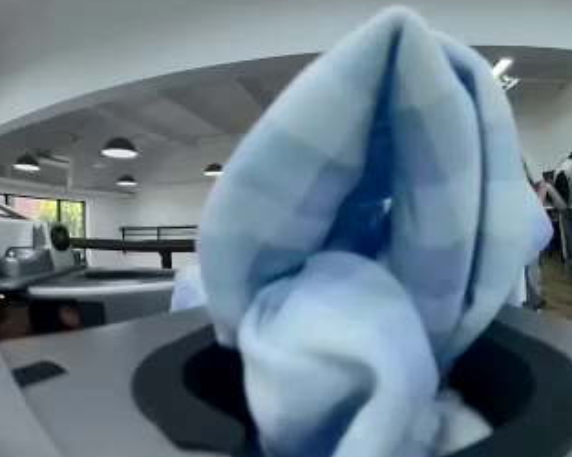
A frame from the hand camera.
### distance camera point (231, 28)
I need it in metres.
Around 1.57 m.

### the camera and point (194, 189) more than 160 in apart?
Yes.

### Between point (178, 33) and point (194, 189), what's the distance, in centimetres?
Around 506 cm.

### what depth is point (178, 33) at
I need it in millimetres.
Around 1672 mm.

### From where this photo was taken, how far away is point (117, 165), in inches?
Around 266 in.

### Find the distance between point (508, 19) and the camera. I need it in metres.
Around 1.07 m.

